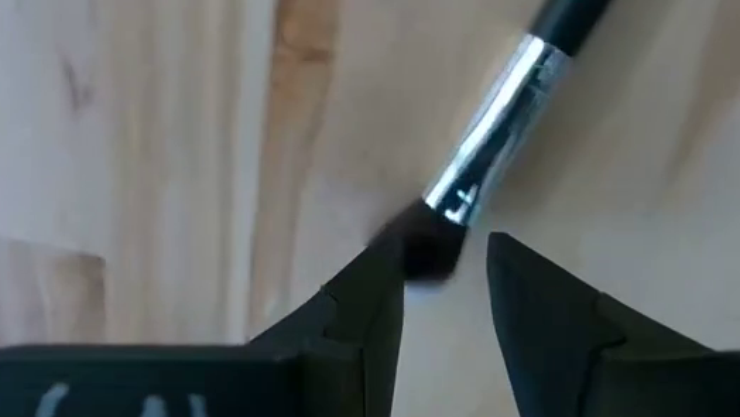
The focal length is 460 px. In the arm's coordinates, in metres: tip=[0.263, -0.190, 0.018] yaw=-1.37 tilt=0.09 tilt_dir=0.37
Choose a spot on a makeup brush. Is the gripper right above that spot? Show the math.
Makeup brush: at (521, 88)
Spot straight below the gripper: (449, 228)
Gap right in the image ≈ 0.018 m
Gap up in the image ≈ 0.038 m
Image right, in the arm's axes = (cos(yaw), sin(yaw)) = (cos(-1.37), sin(-1.37)) = (0.199, -0.980)
Image up, in the arm's axes = (-sin(yaw), cos(yaw)) = (0.980, 0.199)
Move = gap right × image right + gap up × image up = 0.018 × (0.199, -0.980) + 0.038 × (0.980, 0.199) = (0.041, -0.010) m
Target = tip + move = (0.263, -0.190) + (0.041, -0.010) = (0.304, -0.200) m
Distance to move = √(0.041² + (-0.010)²) = 0.042 m
Lined up (within 0.02 m)? 0.042 ≥ 0.02, so no
